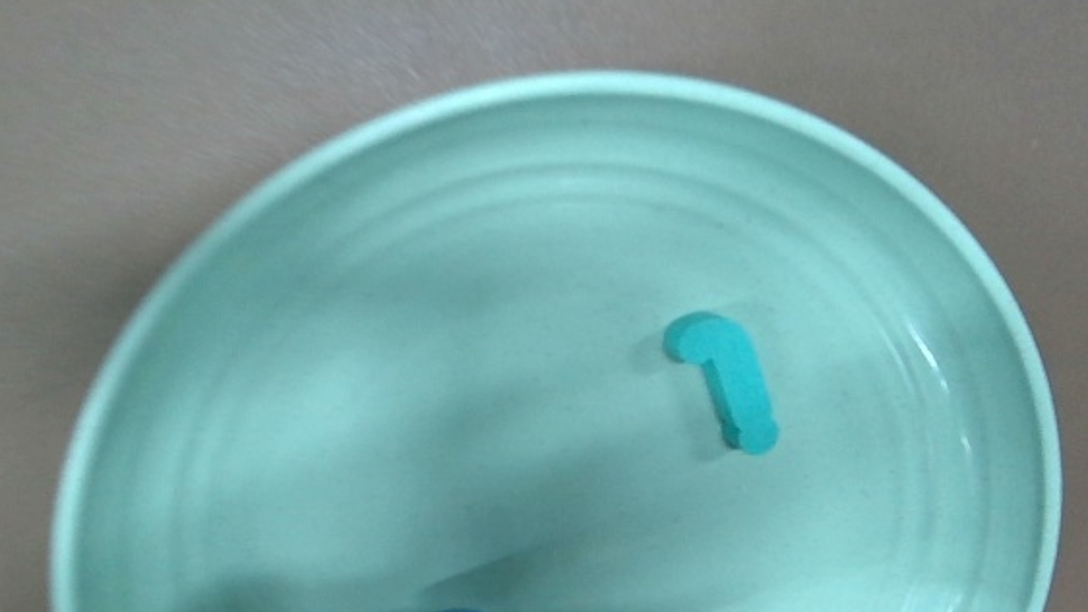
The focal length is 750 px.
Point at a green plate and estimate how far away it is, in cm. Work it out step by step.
Pixel: (258, 399)
Edges: (95, 386), (1061, 491)
Size in pixels = sqrt((1061 - 95)^2 + (491 - 386)^2) = 972 px
Actual size: about 18.3 cm
Distance from the camera = focal length * actual size / size in pixels = 750 * 18.3 / 972 = 14.1 cm
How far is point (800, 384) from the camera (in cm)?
16.1
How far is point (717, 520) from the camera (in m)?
0.169
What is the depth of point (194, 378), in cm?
13.6
